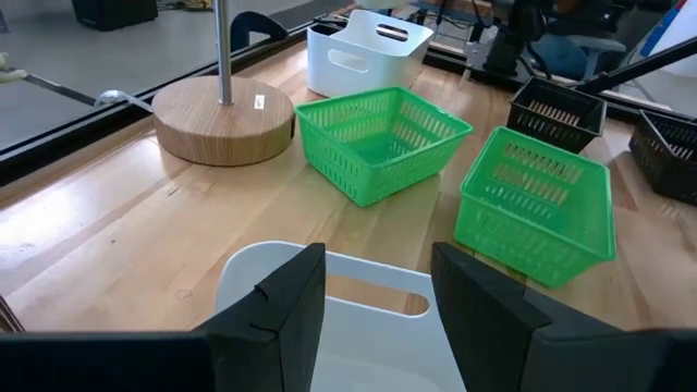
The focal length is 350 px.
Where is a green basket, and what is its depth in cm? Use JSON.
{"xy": [381, 137], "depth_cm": 43.2}
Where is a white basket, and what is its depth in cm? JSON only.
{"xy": [386, 353], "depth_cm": 20.8}
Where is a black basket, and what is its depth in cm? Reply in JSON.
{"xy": [558, 121], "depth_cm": 43.7}
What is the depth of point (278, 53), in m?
0.597
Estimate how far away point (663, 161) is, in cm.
42.3
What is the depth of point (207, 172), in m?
0.332
